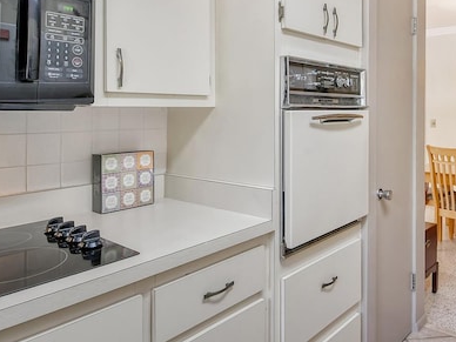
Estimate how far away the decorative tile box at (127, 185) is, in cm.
160.6
